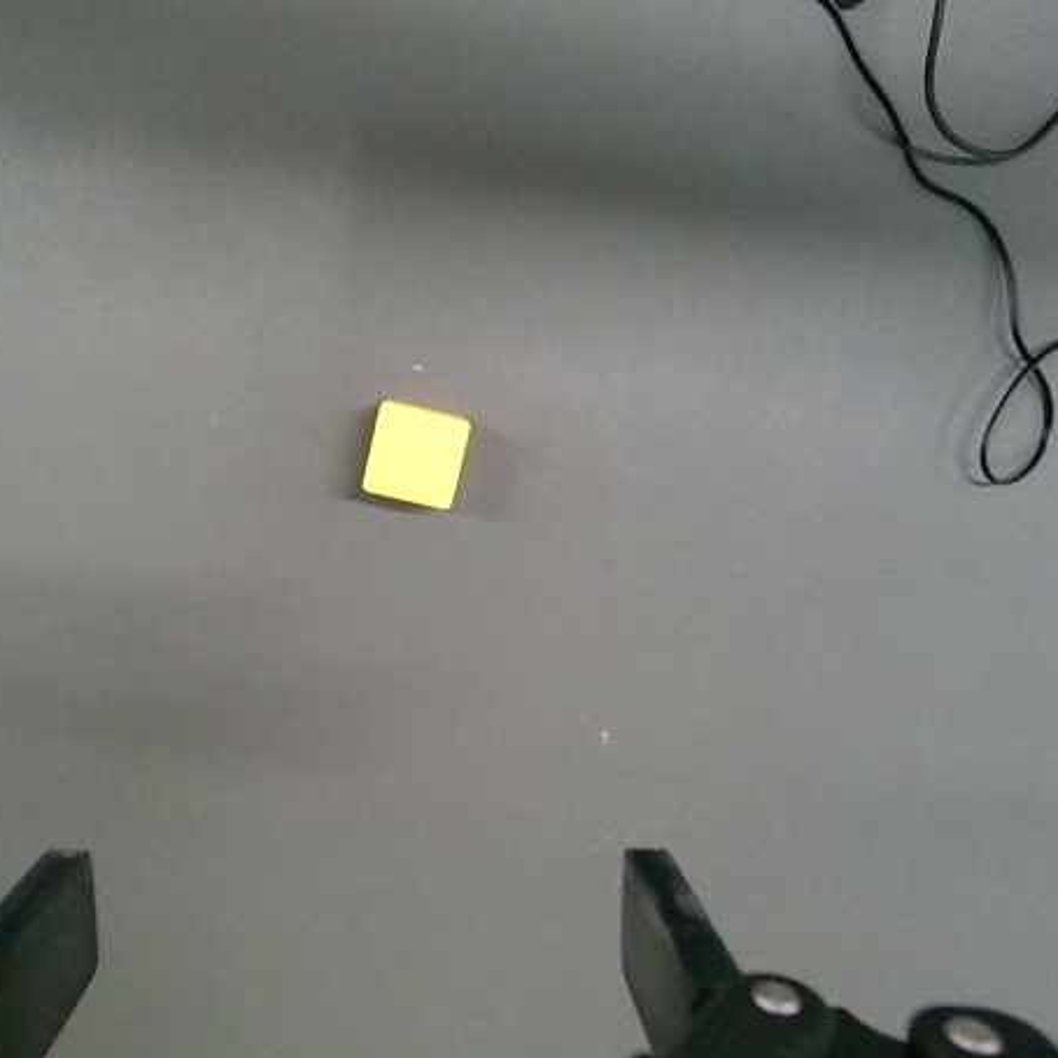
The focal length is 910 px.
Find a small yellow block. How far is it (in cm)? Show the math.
Pixel: (418, 453)
Endpoints: (405, 499), (427, 408)
Size in pixels = √((427 − 405)² + (499 − 408)²) = 94 px
True size ≈ 5.0 cm
Depth = focal length × true size / size in pixels = 910 × 5.0 / 94 = 48.4 cm
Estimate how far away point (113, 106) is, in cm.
50.4
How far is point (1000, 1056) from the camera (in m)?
0.091
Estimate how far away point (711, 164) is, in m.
0.507
